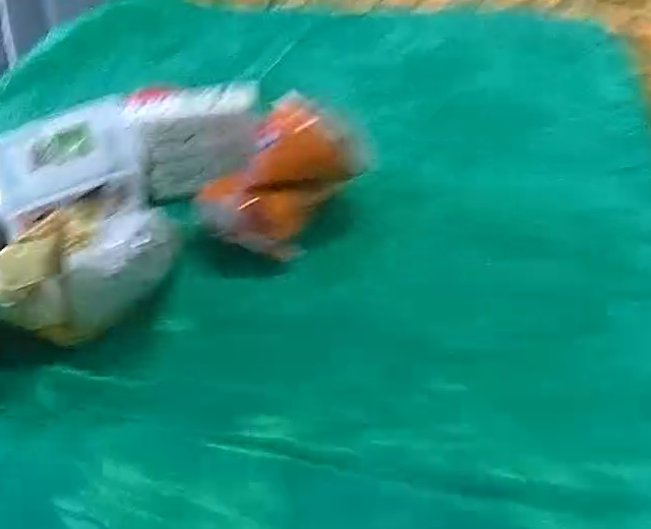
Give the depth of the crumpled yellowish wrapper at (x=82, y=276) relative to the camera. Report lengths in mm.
208 mm
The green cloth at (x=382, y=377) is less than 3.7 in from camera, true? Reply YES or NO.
NO
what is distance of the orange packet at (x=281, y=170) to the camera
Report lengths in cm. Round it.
26 cm
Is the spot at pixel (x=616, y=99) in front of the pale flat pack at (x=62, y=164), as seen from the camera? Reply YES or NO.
NO
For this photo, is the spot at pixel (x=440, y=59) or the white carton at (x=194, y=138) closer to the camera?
The white carton at (x=194, y=138)
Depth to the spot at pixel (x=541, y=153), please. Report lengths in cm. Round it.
37 cm
